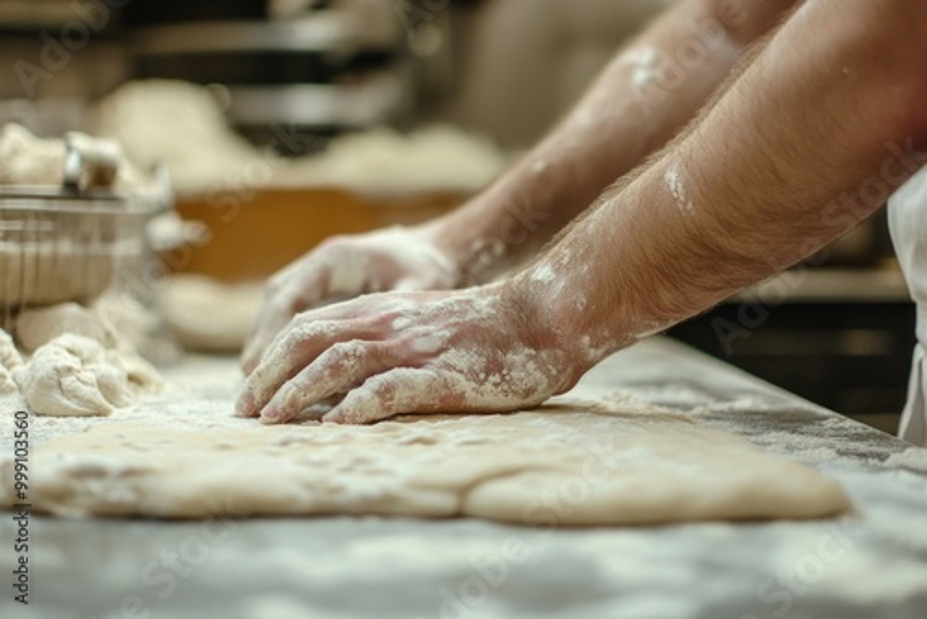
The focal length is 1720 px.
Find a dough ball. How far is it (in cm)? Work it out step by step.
Location: (73, 378)
Opposite edges: (13, 375), (128, 382)
Span in the image = sqrt((128 - 13)^2 + (382 - 375)^2) = 115 px
Physical span ≈ 6.0 cm
Distance from the camera = focal length * physical span / span in the image = 1720 * 6.0 / 115 = 89.7 cm
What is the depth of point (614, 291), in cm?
86.4
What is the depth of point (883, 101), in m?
0.770
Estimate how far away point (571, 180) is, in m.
1.125
